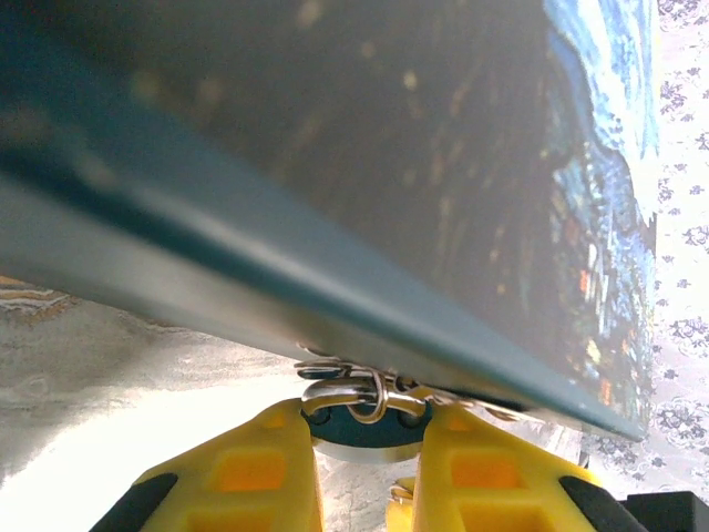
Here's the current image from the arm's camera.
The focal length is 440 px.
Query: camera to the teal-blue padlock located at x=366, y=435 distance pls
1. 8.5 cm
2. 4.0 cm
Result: 1.
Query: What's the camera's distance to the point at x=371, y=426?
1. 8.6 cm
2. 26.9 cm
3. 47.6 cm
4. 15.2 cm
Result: 1.
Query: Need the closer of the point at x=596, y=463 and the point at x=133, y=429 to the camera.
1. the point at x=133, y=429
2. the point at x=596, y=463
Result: 1.
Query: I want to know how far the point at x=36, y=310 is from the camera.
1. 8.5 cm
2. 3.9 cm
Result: 1.
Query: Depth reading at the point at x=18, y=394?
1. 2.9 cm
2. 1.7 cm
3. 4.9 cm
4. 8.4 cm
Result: 4.
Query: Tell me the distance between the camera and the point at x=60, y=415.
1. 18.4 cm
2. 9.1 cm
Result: 2.
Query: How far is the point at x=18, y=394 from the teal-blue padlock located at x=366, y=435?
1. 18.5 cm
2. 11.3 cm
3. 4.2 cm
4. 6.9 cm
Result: 4.
